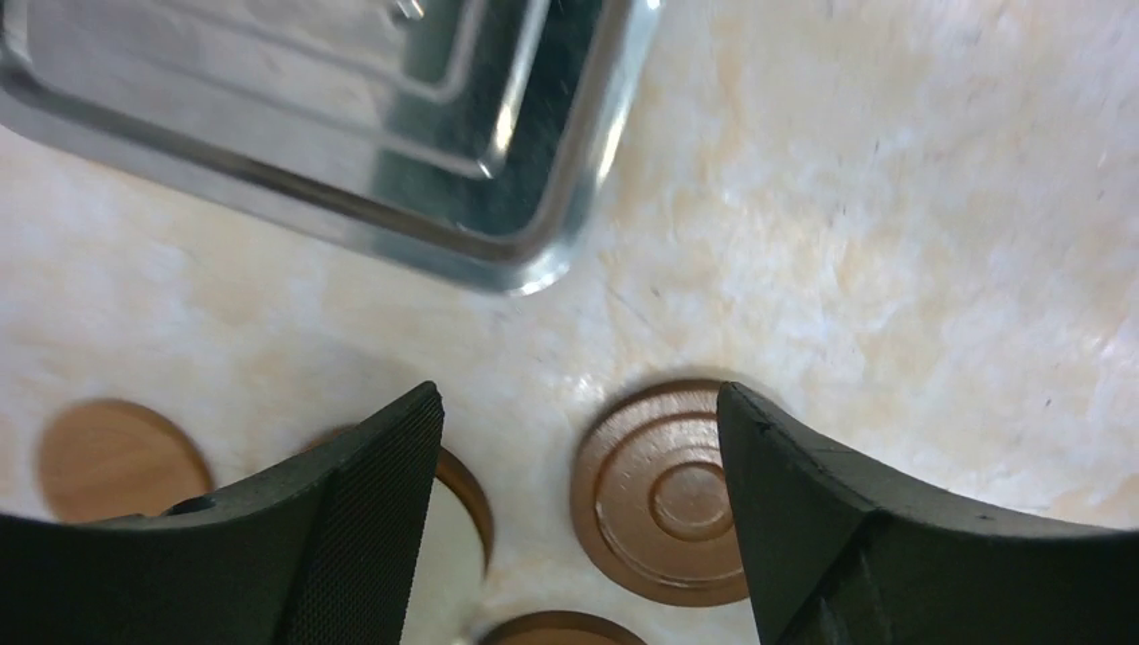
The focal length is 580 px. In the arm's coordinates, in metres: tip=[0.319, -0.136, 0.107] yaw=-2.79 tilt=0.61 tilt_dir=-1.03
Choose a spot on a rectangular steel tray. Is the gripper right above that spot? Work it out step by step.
Rectangular steel tray: pixel (536, 270)
Going straight down, the gripper lands at: (610, 305)
Error right in the picture ≈ -0.030 m
Error up in the picture ≈ 0.015 m
Picture right, in the arm's axes = (cos(yaw), sin(yaw)) = (cos(-2.79), sin(-2.79)) = (-0.939, -0.344)
Picture up, in the arm's axes = (-sin(yaw), cos(yaw)) = (0.344, -0.939)
Move = error right × picture right + error up × picture up = -0.030 × (-0.939, -0.344) + 0.015 × (0.344, -0.939) = (0.033, -0.004) m
Target = tip + move = (0.319, -0.136) + (0.033, -0.004) = (0.352, -0.140) m
Distance to move = √(0.033² + (-0.004)²) = 0.033 m
Lined up (within 0.02 m)? 0.033 ≥ 0.02, so no
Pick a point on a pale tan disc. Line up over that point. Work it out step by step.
Pale tan disc: pixel (113, 457)
Going straight down, the gripper lands at: (610, 305)
Error right in the picture ≈ -0.246 m
Error up in the picture ≈ -0.083 m
Picture right, in the arm's axes = (cos(yaw), sin(yaw)) = (cos(-2.79), sin(-2.79)) = (-0.939, -0.344)
Picture up, in the arm's axes = (-sin(yaw), cos(yaw)) = (0.344, -0.939)
Move = error right × picture right + error up × picture up = -0.246 × (-0.939, -0.344) + (-0.083) × (0.344, -0.939) = (0.202, 0.163) m
Target = tip + move = (0.319, -0.136) + (0.202, 0.163) = (0.521, 0.027) m
Distance to move = √(0.202² + 0.163²) = 0.260 m
Lined up before the move (within 0.02 m)? 0.260 ≥ 0.02, so no
